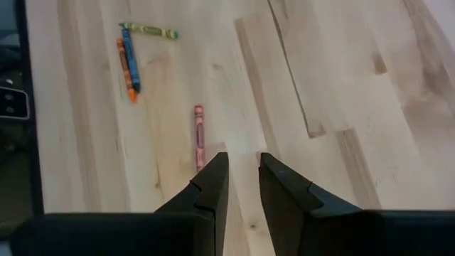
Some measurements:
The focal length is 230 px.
To tow the orange crayon located at (131, 92) further from the centre of the photo, which side of it should the rope be tied to, left or right?

Left.

Would tapping the yellow-green crayon located at (133, 27) from the right move it closer to the middle of the image?

No.

If a printed copy of the photo were rotated by 180 degrees once, where would the yellow-green crayon located at (133, 27) be, left or right?

Right.

